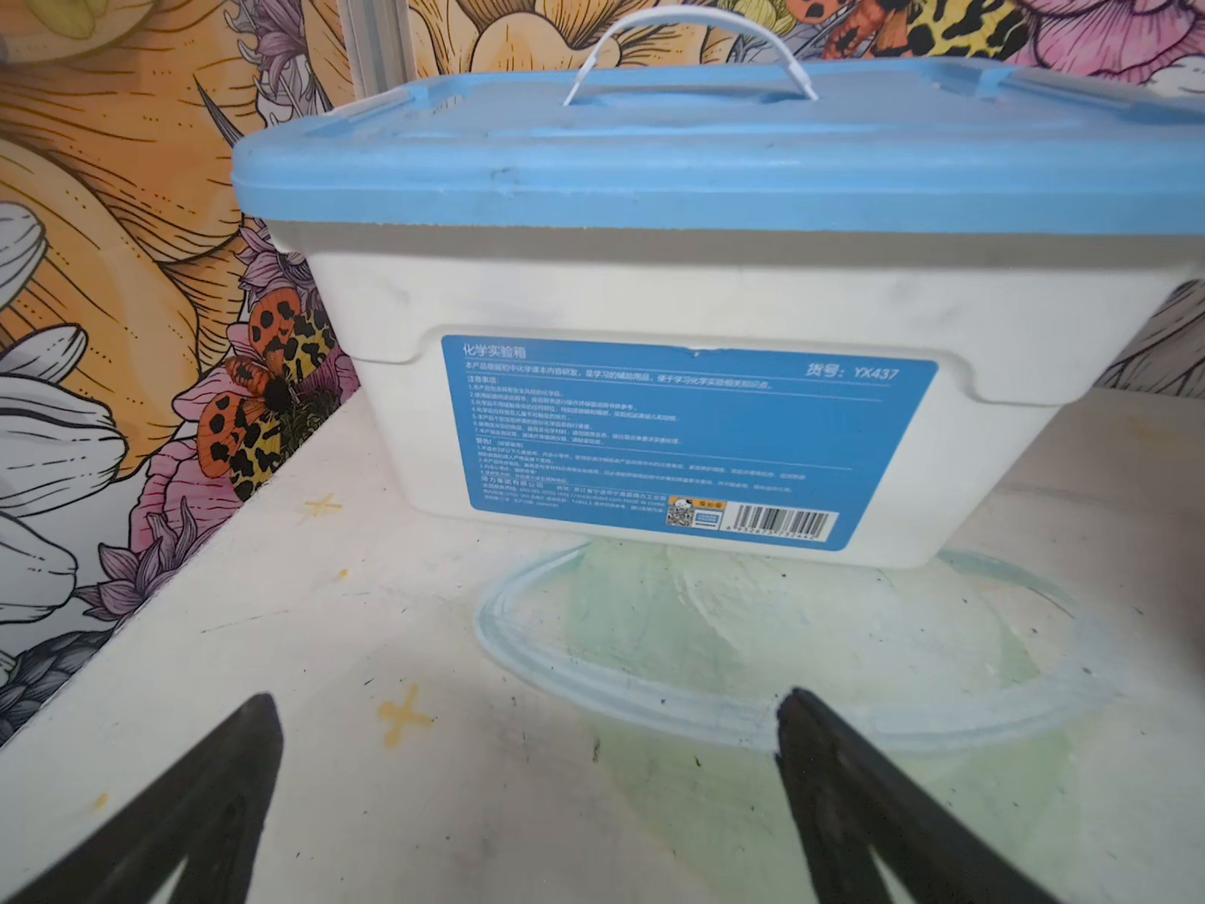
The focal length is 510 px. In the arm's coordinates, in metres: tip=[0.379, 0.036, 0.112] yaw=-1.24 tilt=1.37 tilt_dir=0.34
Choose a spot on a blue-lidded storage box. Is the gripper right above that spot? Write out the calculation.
Blue-lidded storage box: at (688, 374)
Spot straight below the gripper: (551, 889)
Offset right in the image ≈ 0.056 m
Offset up in the image ≈ 0.116 m
Image right, in the arm's axes = (cos(yaw), sin(yaw)) = (cos(-1.24), sin(-1.24)) = (0.325, -0.946)
Image up, in the arm's axes = (-sin(yaw), cos(yaw)) = (0.946, 0.325)
Move = offset right · image right + offset up · image up = 0.056 · (0.325, -0.946) + 0.116 · (0.946, 0.325) = (0.128, -0.015) m
Goal = tip + move = (0.379, 0.036) + (0.128, -0.015) = (0.507, 0.021) m
Distance to move = √(0.128² + (-0.015)²) = 0.129 m
Lined up (within 0.02 m)? 0.129 ≥ 0.02, so no
